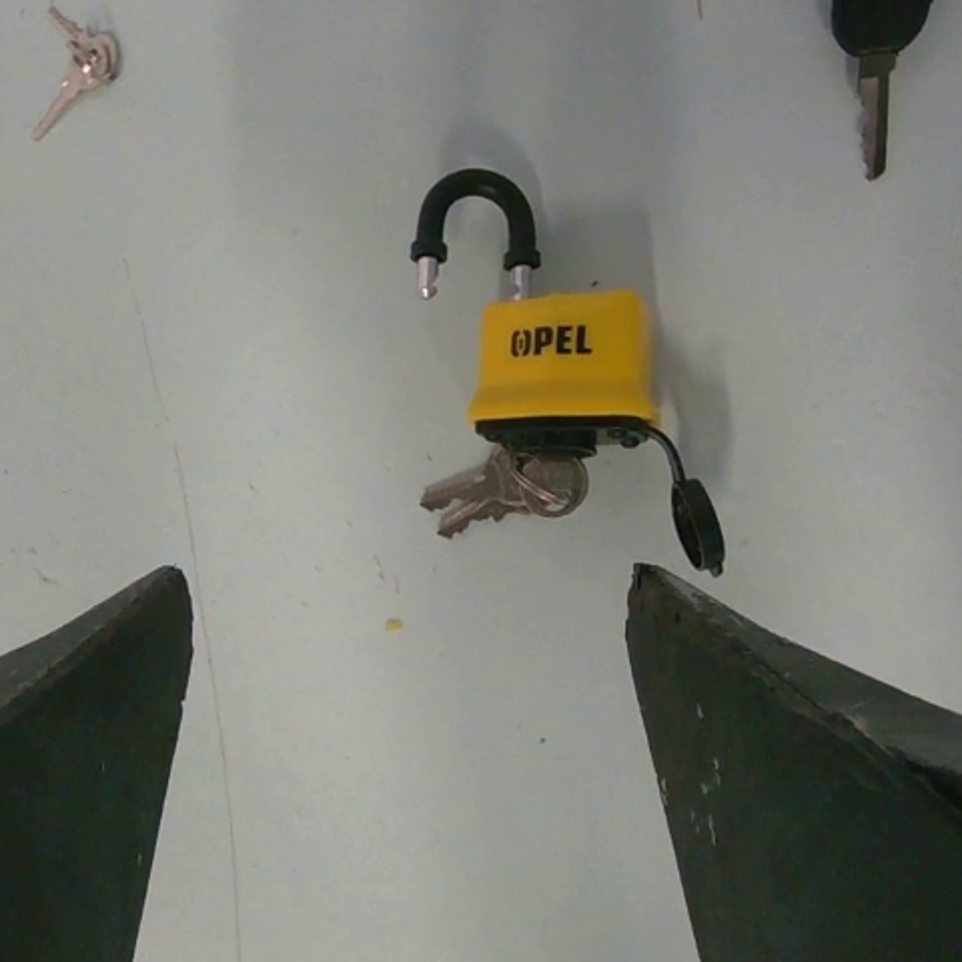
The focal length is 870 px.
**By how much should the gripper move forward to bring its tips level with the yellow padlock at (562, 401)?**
About 7.3 cm.

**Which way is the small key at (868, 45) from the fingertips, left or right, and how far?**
Should be 11.6 cm to the right.

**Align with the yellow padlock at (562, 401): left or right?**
Going by the photo, right.

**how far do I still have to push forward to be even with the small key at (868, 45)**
Estimated 14.1 cm.

